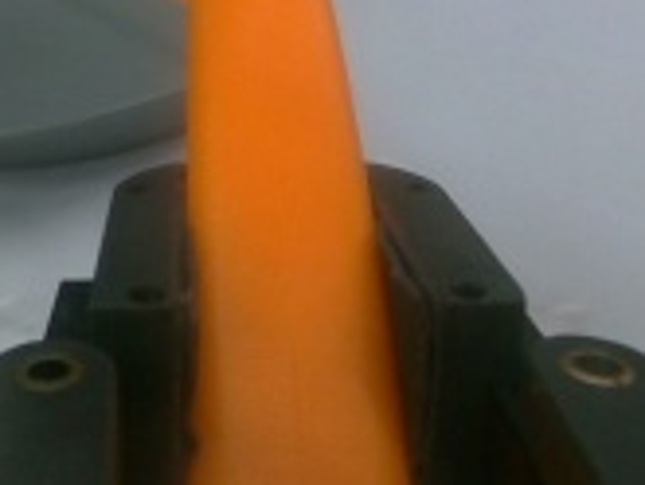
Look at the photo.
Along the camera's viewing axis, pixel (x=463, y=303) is 77 millimetres out.
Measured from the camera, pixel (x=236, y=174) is 87 millimetres away.
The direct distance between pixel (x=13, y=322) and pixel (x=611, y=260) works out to 163 millimetres.
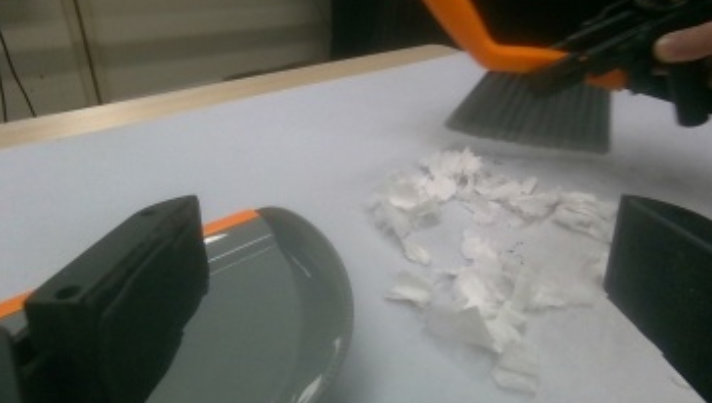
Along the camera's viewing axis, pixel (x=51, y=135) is 389 millimetres out.
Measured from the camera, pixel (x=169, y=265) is 77 millimetres away.
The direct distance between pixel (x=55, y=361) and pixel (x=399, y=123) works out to 386 millimetres.
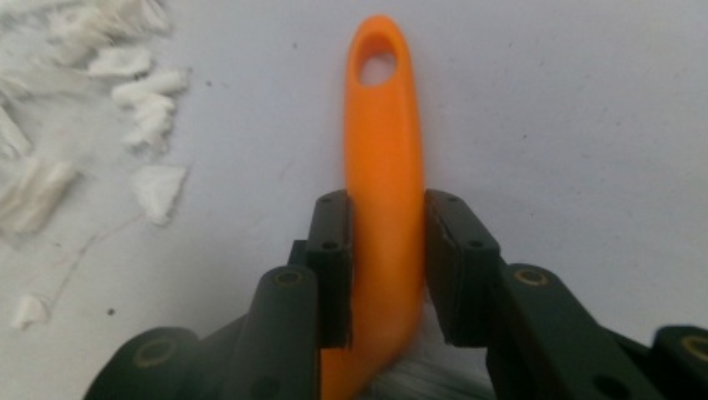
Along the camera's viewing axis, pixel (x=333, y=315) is 73 millimetres out.
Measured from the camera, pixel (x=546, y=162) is 121 millimetres away.
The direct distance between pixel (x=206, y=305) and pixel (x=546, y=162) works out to 121 millimetres.
